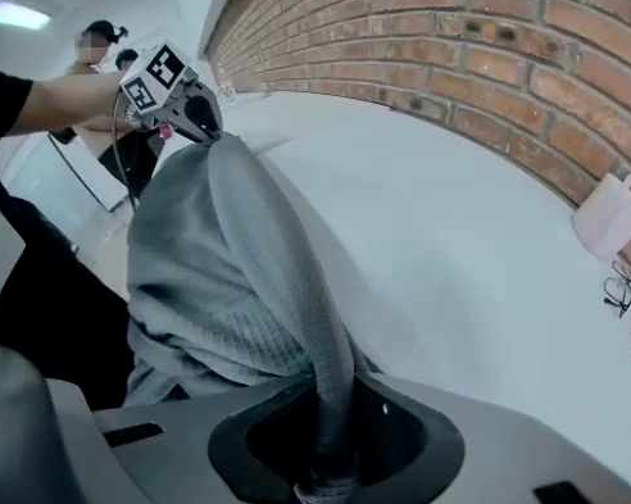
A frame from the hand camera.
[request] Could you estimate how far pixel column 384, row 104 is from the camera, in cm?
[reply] approx. 43.7cm
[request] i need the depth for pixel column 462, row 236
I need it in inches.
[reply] approx. 6.3in
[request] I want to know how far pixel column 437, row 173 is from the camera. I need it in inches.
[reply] approx. 9.2in
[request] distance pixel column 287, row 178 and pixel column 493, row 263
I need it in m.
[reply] approx. 0.268m
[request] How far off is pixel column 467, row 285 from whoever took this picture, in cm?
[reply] approx. 13.2cm
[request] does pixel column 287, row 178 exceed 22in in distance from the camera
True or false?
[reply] false
